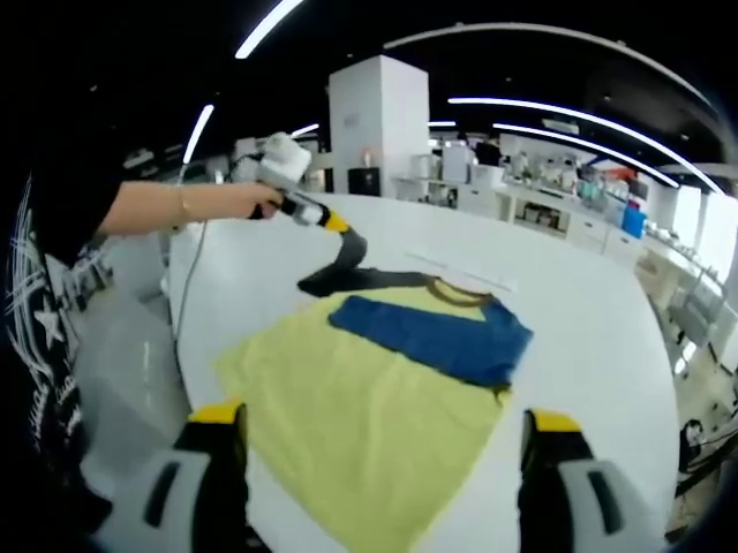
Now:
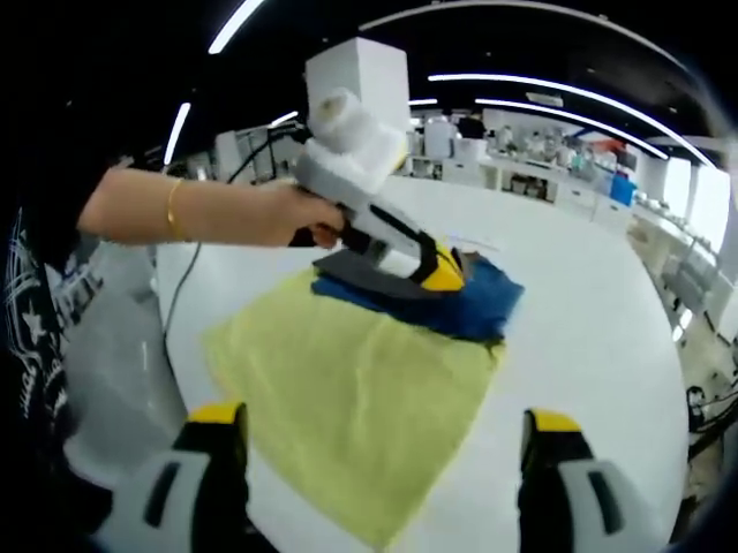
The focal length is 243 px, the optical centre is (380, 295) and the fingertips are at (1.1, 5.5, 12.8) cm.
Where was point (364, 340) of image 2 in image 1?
[378, 376]
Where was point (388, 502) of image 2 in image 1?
[392, 529]
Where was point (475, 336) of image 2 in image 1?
[484, 382]
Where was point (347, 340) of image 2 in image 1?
[362, 375]
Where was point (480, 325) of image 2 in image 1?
[489, 370]
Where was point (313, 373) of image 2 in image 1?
[327, 405]
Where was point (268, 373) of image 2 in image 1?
[281, 400]
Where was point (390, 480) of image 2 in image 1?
[395, 510]
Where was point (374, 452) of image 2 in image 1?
[382, 483]
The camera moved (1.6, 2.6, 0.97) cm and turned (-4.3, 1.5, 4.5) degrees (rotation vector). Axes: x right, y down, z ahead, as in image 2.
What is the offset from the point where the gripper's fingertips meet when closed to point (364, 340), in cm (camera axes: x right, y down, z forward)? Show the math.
Same point in image 1: (378, 376)
Lens distortion: too large to triangulate
Depth ≈ 29.0 cm
Right of the camera ≈ -1.8 cm
Down from the camera ≈ 5.5 cm
Offset = (right, down, depth) - fingertips = (-1.8, 5.5, 29.0) - (1.1, 5.5, 12.8) = (-2.9, 0.0, 16.2) cm
Between the fingers? no
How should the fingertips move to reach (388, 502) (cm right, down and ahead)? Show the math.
Same point in image 1: (392, 529)
Lens distortion: too large to triangulate
Depth ≈ 14.1 cm
Right of the camera ≈ 0.7 cm
Down from the camera ≈ 16.5 cm
Offset = (right, down, depth) - fingertips = (0.7, 16.5, 14.1) - (1.1, 5.5, 12.8) = (-0.4, 11.0, 1.3) cm
Between the fingers? no
